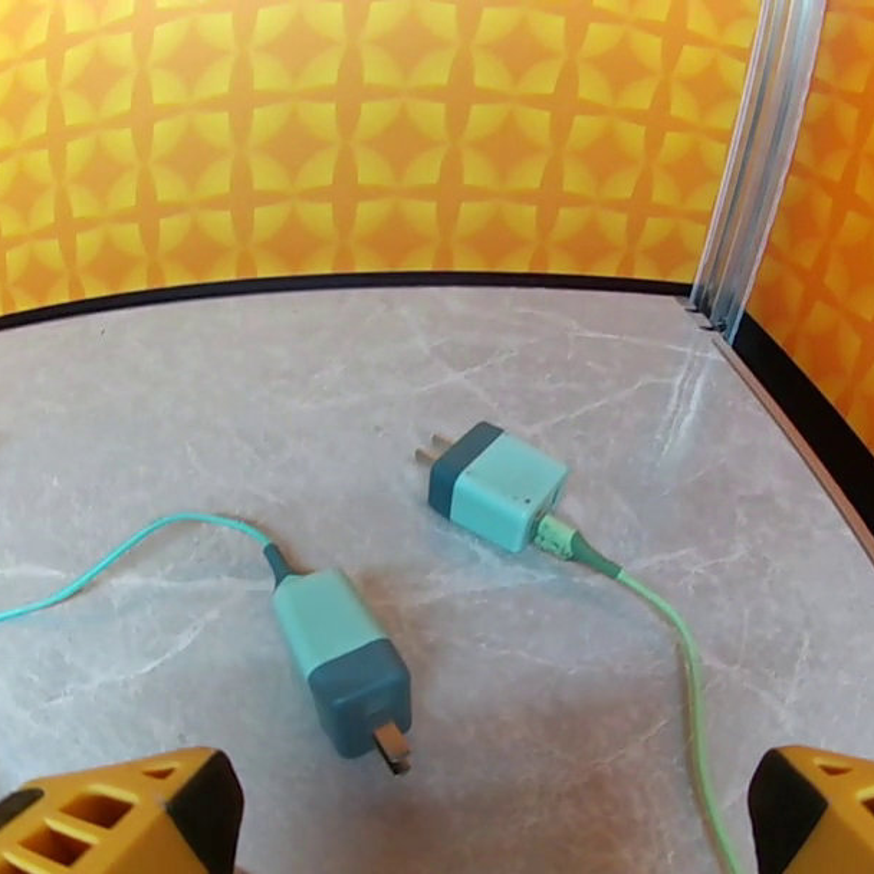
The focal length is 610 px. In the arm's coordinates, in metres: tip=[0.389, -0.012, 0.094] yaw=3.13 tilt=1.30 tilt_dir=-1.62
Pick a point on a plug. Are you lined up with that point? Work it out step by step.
Plug: at (493, 483)
Where the gripper would land if it went straight down: (464, 859)
Error right in the picture: about 0.005 m
Error up in the picture: about 0.135 m
Picture right, in the arm's axes = (cos(yaw), sin(yaw)) = (cos(3.13), sin(3.13)) = (-1.000, 0.012)
Picture up, in the arm's axes = (-sin(yaw), cos(yaw)) = (-0.012, -1.000)
Move = error right * picture right + error up * picture up = 0.005 * (-1.000, 0.012) + 0.135 * (-0.012, -1.000) = (-0.007, -0.135) m
New position = tip + move = (0.389, -0.012) + (-0.007, -0.135) = (0.382, -0.147) m
Length of the move = sqrt((-0.007)^2 + (-0.135)^2) = 0.135 m
Lined up (within 0.02 m)? 0.135 >= 0.02, so no
